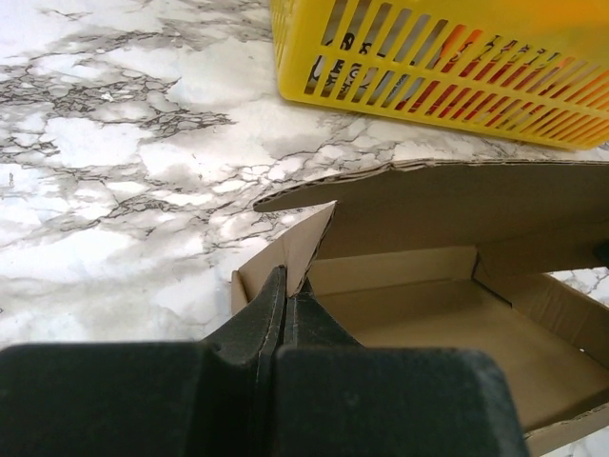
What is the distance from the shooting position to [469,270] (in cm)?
26.4

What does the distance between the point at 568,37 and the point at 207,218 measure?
0.291 m

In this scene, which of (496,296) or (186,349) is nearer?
(186,349)

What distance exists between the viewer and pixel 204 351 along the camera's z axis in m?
0.039

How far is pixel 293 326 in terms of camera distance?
0.090 meters

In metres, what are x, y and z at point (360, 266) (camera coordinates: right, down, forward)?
(0.032, 0.020, 0.228)

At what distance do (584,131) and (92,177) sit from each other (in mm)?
466

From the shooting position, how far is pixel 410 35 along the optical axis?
258mm

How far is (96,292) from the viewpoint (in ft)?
0.679

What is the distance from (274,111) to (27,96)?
0.174 meters

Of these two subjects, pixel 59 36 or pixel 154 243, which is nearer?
pixel 154 243

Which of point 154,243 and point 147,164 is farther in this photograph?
point 147,164

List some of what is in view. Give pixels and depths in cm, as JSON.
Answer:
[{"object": "box", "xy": [428, 305], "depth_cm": 24.5}]

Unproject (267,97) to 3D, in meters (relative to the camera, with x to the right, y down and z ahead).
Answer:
(-0.034, -0.116, 0.318)

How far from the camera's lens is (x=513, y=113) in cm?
35.2

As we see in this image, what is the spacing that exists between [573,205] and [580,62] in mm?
198

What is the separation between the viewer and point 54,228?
21.5cm

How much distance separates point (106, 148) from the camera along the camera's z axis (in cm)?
24.9
